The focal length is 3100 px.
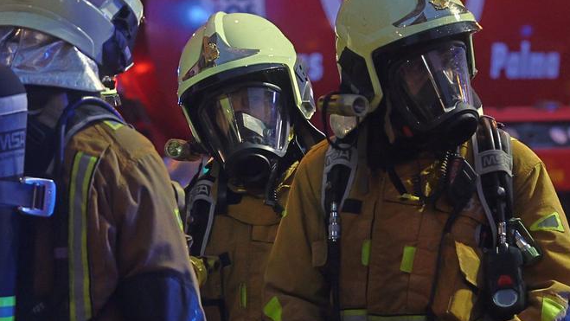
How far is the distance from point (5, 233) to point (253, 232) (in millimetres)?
3052

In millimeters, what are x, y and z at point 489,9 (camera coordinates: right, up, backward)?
(957, 707, -14483)

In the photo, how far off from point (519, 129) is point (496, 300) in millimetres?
7365

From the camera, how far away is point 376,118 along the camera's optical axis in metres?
7.45

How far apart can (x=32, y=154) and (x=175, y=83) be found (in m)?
6.83

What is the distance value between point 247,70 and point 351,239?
2137mm

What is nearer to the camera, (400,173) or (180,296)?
(180,296)

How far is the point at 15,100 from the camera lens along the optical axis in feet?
19.3

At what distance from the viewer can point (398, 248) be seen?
23.3 ft

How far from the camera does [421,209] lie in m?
7.14

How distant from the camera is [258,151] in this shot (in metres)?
8.91

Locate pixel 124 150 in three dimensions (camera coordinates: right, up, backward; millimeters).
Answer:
(-321, 21, -6186)

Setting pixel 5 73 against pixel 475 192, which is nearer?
pixel 5 73

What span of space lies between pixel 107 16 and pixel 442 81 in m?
0.96

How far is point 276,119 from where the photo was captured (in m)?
9.21

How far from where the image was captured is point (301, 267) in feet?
24.1

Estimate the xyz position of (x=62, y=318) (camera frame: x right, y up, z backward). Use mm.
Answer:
(-435, -310, -6055)

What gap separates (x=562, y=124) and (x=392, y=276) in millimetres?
7484

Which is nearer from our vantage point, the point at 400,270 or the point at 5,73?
the point at 5,73

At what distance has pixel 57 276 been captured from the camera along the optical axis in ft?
20.0

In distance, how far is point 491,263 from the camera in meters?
6.87
